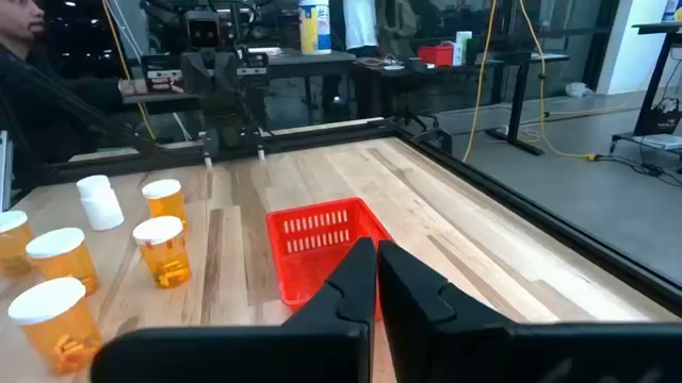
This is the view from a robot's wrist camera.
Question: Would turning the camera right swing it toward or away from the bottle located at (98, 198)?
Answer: away from

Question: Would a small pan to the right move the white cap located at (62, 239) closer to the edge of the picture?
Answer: yes

